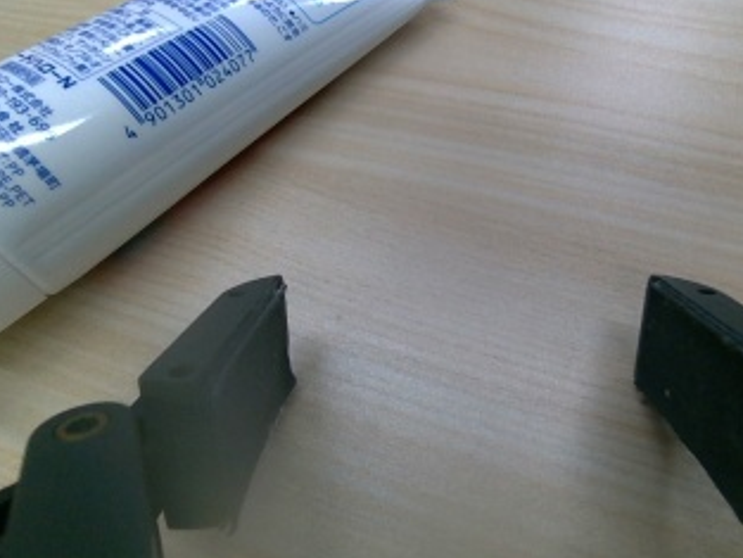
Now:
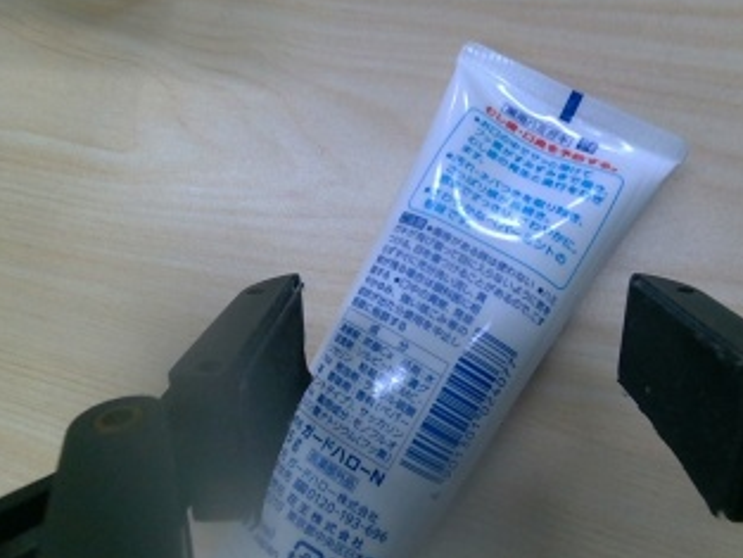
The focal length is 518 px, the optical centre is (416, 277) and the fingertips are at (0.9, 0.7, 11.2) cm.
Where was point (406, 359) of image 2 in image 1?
[141, 19]
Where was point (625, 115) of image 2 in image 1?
out of view
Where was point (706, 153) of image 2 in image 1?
[474, 8]
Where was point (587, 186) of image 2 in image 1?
out of view
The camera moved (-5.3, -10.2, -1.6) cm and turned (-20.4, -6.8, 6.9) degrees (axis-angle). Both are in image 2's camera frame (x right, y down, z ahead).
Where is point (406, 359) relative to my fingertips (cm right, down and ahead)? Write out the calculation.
In image 1: (141, 19)
Lens distortion: small
Corrected for the turn = (141, 19) rotated by (20.4, 6.8, -6.9) degrees = (107, -199)
Parallax in y = -199 − 359 = -558 px
Pixels from centre = -199 − 277 = -476 px
Depth = (focal length × move down − pixels from centre × move ahead) ÷ parallax = (518 × (-10.2) − (-476) × (-1.6)) ÷ (-558) = (-5283.6 − 761.6) ÷ (-558) = -6045.2 ÷ (-558) = 10.8 cm
Right of the camera = (x − centre x) × depth ÷ focal length = (406 − 416) × 10.8 ÷ 518 = -0.2 cm
Down from the camera = (y − centre y) × depth ÷ focal length = (359 − 277) × 10.8 ÷ 518 = 1.7 cm
From the fingertips = (right, down, depth) − fingertips = (-0.2, 1.7, 10.8) − (0.9, 0.7, 11.2) = (-1.1, 1.0, -0.4) cm
Would the fingertips close on that exact spot? yes
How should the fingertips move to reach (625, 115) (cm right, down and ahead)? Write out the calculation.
In image 1: out of view, so can't triangulate
Depth by eye ≈ 12.8 cm
Right of the camera = (x − centre x) × depth ÷ focal length = (625 − 416) × 12.8 ÷ 518 = 5.2 cm
Down from the camera = (y − centre y) × depth ÷ focal length = (115 − 277) × 12.8 ÷ 518 = -4.0 cm
From the fingertips = (right, down, depth) − fingertips = (5.2, -4.0, 12.8) − (0.9, 0.7, 11.2) = (4.3, -4.7, 1.6) cm
Would the fingertips close on that exact spot? no
